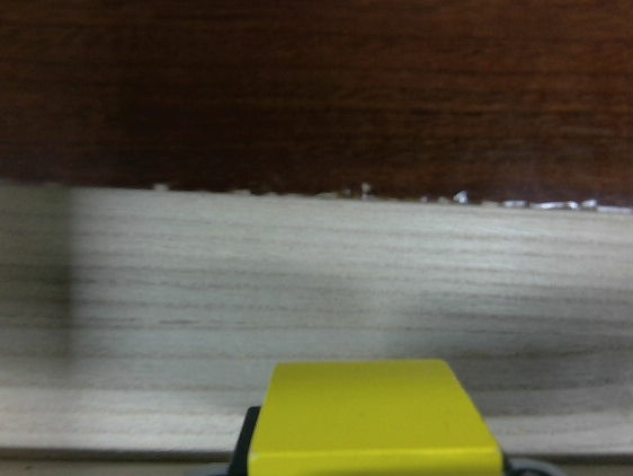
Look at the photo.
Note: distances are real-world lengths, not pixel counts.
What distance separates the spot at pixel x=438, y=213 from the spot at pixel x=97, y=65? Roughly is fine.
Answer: 14 cm
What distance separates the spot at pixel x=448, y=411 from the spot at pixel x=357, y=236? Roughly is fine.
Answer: 10 cm
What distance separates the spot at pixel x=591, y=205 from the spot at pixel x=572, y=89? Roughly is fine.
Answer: 3 cm
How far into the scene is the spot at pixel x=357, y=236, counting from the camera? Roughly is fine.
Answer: 21 cm
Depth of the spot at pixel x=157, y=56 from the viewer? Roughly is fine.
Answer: 12 cm
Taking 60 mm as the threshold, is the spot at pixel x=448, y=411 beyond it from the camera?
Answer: Yes
